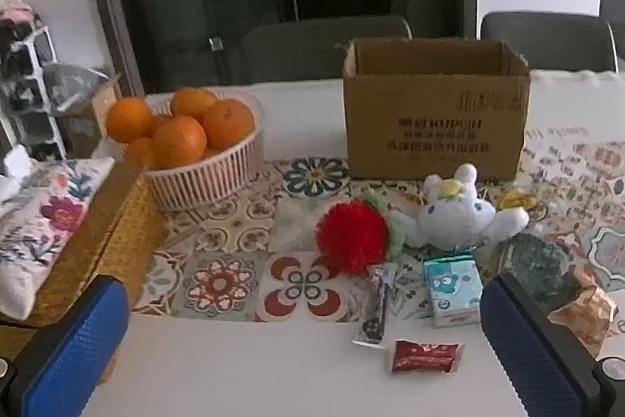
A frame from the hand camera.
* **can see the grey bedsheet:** 0
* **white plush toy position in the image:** (463, 216)
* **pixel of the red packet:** (425, 357)
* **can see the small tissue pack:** 1
